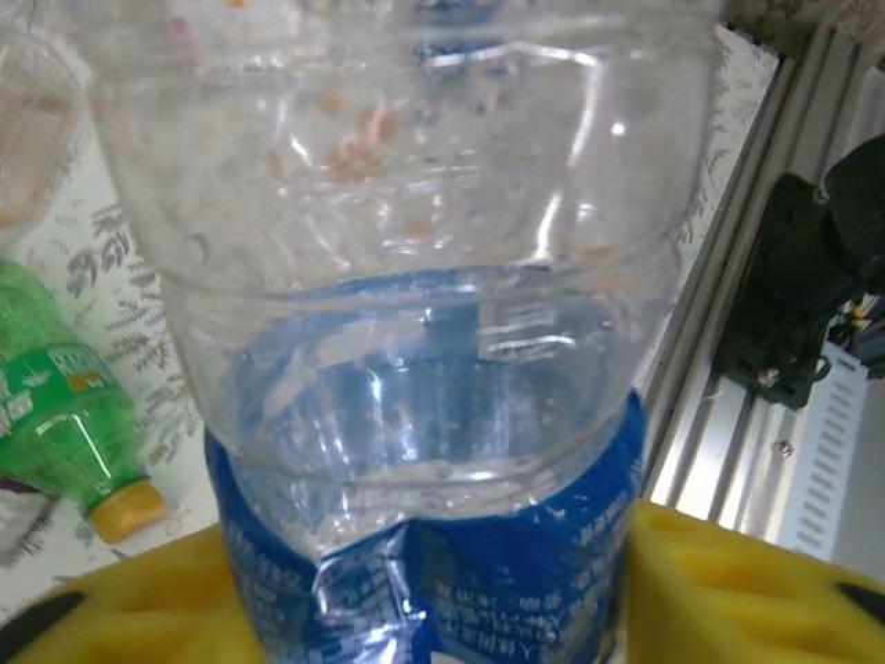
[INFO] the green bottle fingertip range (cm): 23.6
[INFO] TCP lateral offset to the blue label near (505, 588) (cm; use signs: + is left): -0.3
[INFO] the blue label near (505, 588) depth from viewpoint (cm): 4.2
